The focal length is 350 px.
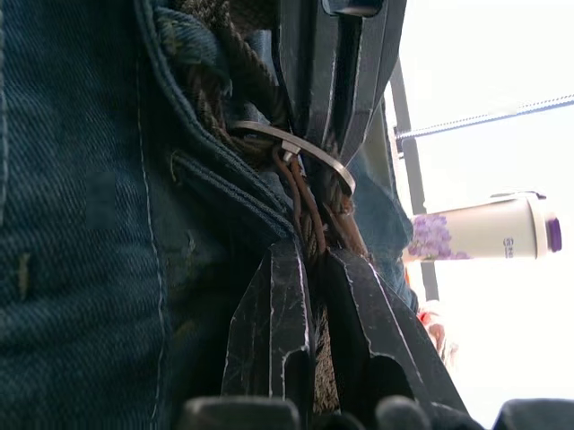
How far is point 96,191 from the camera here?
0.076m

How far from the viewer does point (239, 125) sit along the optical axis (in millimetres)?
96

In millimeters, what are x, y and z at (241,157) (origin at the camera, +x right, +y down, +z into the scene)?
(-13, -15, 97)

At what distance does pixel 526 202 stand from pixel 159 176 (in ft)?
1.524

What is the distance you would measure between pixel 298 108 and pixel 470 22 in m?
0.753

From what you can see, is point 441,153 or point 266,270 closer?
point 266,270

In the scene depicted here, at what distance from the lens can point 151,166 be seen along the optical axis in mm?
90

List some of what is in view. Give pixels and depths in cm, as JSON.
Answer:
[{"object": "braided strap", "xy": [315, 234], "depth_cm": 9.9}, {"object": "buckle", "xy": [291, 141], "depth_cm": 9.6}, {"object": "braided belt", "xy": [234, 50], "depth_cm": 9.3}]

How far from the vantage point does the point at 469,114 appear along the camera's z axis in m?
0.698

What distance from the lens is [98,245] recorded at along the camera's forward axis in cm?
7.4

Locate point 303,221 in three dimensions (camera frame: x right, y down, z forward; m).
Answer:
(0.004, 0.003, 0.100)

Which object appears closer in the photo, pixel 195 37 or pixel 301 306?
pixel 301 306

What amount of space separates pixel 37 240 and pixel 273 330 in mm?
47

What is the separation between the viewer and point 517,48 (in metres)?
0.659

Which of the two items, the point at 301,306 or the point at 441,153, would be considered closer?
the point at 301,306

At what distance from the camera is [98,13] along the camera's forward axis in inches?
3.17

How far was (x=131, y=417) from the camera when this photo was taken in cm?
7.4
